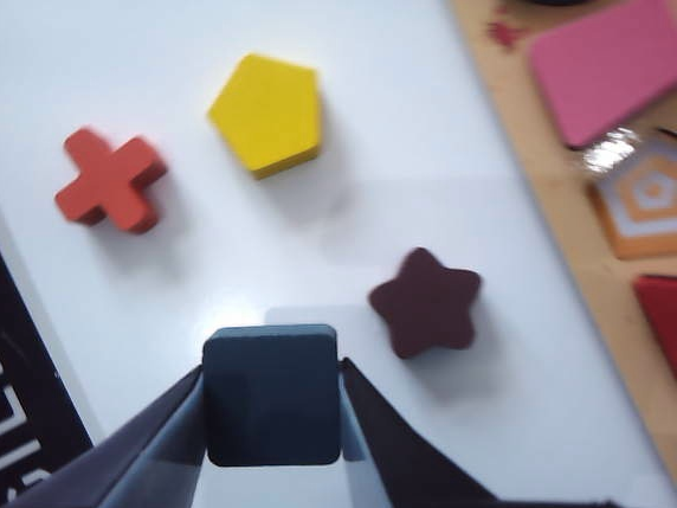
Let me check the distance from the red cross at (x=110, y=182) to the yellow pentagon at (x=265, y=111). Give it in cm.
5.3 cm

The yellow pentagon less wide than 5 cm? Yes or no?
yes

